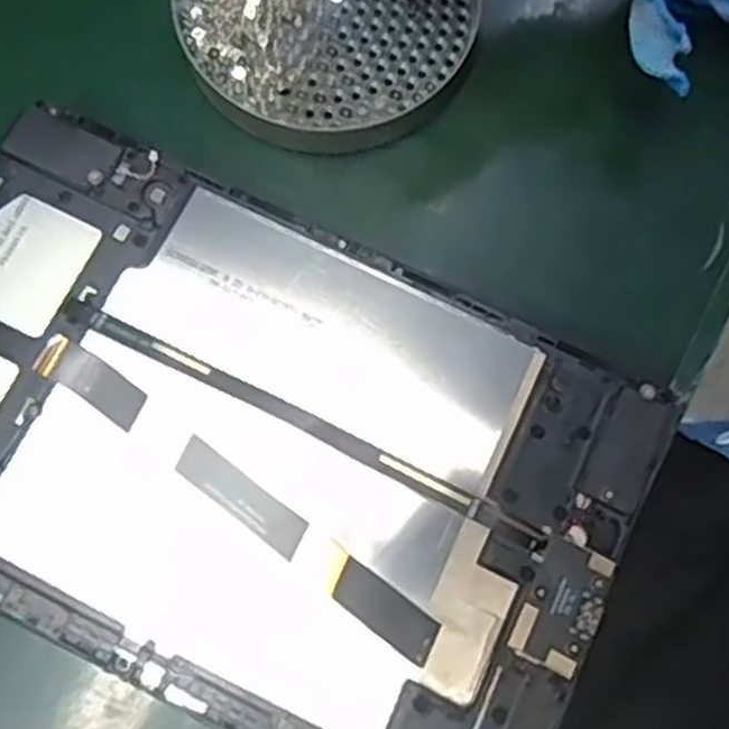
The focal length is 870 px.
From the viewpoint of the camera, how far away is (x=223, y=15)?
31.8 centimetres

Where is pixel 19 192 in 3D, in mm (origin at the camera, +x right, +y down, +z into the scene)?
(-117, -58, 289)

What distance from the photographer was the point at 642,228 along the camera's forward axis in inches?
12.67

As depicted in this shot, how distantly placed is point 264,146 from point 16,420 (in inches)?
5.16

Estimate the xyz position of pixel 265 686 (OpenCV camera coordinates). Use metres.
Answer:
(-0.029, 0.093, 0.264)

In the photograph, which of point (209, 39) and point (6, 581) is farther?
point (209, 39)

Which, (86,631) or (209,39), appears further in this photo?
(209,39)

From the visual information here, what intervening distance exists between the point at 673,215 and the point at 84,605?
243mm

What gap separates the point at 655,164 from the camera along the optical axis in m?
0.328

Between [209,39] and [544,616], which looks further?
[209,39]

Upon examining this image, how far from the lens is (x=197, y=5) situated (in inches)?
12.50

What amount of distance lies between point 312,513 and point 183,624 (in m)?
0.050

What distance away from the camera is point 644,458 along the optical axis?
0.913 ft

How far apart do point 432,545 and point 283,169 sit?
145 mm

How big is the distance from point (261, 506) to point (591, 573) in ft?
0.335

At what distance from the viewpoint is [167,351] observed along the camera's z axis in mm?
279

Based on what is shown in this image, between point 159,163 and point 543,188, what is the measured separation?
0.139m

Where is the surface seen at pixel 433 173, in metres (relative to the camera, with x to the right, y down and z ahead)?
(0.026, -0.071, 0.319)

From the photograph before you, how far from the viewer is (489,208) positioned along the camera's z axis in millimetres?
315

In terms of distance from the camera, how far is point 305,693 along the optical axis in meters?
0.264

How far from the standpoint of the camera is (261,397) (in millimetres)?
278
